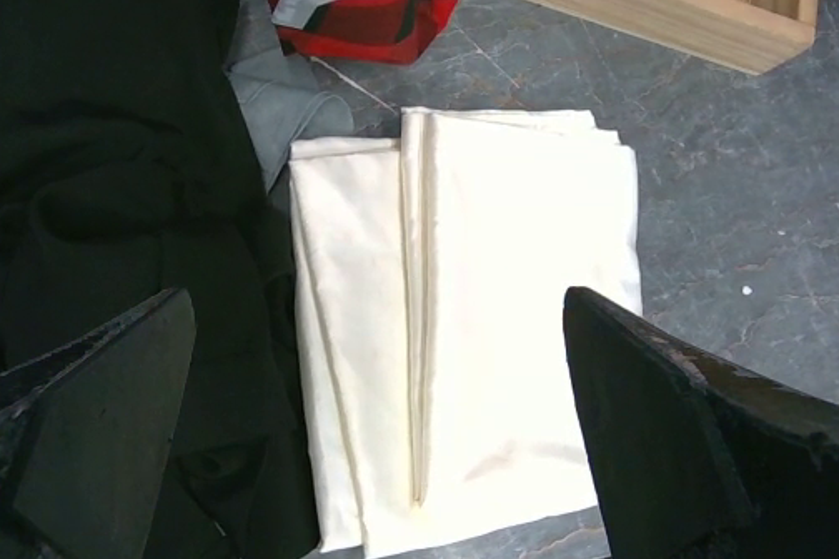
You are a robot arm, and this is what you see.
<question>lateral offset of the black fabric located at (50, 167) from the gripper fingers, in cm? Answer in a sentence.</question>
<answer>Seen from the wrist camera, the black fabric located at (50, 167) is offset from the fingertips by 15.7 centimetres left.</answer>
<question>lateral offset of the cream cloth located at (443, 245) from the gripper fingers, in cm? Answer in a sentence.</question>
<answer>Seen from the wrist camera, the cream cloth located at (443, 245) is offset from the fingertips by 3.8 centimetres right.</answer>
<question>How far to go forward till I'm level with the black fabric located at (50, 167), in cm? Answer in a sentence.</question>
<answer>The forward offset of the black fabric located at (50, 167) from the gripper's fingertips along the approach axis is 13.7 centimetres.</answer>
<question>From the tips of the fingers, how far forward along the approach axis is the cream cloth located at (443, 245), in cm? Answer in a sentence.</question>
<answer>Projected onto the approach axis, the distance from the fingertips to the cream cloth located at (443, 245) comes to 15.0 centimetres.</answer>
